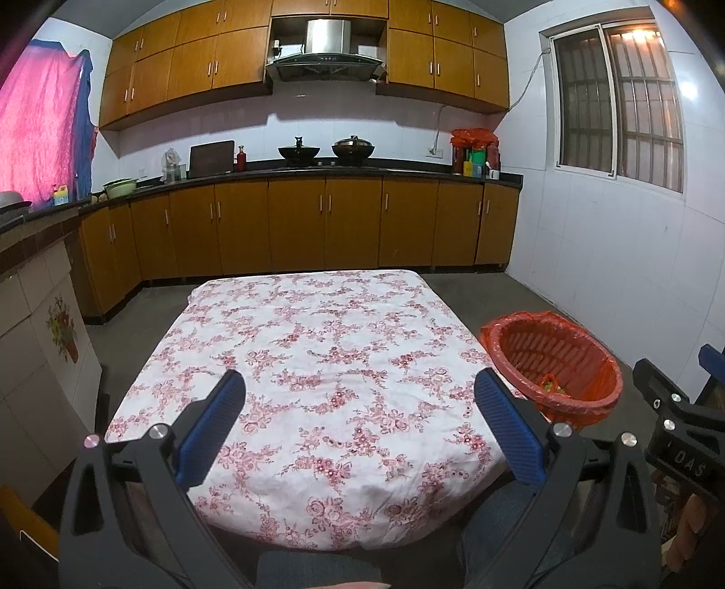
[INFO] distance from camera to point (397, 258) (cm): 200.1
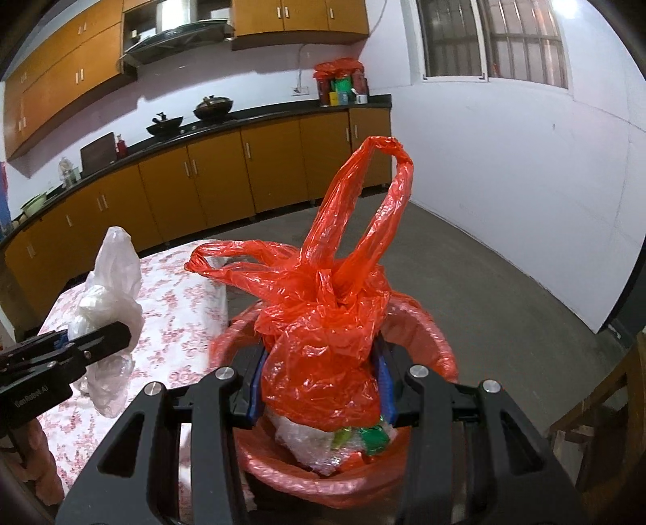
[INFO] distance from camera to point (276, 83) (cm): 174.3
